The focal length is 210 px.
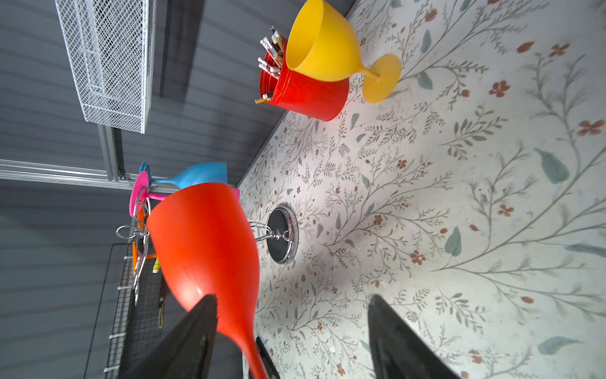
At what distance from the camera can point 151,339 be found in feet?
2.229

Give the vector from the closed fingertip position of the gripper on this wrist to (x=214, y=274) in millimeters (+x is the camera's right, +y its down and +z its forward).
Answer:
(-55, 11, 59)

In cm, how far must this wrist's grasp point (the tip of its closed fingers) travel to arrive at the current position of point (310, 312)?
43.2

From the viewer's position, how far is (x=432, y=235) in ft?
0.910

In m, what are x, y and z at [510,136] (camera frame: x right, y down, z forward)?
(0.230, -0.048, 0.223)

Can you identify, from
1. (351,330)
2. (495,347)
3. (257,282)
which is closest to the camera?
(257,282)

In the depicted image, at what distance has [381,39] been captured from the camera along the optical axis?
1.231ft

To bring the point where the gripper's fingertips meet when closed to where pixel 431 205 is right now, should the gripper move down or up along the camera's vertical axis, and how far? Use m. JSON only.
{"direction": "up", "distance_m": 0.025}

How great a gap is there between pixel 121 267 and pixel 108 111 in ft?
1.763

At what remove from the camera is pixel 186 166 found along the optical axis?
2.817ft

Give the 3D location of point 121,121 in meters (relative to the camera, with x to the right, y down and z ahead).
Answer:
(-0.372, -0.131, 0.465)

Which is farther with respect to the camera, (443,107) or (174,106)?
(174,106)

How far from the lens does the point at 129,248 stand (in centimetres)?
74.9

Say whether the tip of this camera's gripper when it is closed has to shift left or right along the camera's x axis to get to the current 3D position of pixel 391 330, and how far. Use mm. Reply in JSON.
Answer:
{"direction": "right", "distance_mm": 36}

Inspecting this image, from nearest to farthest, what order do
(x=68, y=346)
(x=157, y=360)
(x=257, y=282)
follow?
(x=157, y=360) → (x=257, y=282) → (x=68, y=346)

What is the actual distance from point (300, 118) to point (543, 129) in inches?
17.73

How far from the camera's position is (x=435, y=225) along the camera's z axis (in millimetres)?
276

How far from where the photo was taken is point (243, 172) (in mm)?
978

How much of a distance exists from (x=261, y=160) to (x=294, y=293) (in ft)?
1.433

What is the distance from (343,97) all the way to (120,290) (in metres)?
0.851

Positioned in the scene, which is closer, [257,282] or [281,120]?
[257,282]

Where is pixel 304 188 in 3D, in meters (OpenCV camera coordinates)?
(0.031, 0.009, 0.534)

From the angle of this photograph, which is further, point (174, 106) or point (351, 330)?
point (174, 106)

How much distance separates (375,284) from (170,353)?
34.2cm

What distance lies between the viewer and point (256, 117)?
707 mm

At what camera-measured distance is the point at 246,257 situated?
0.556 ft

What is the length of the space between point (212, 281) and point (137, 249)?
45.2cm
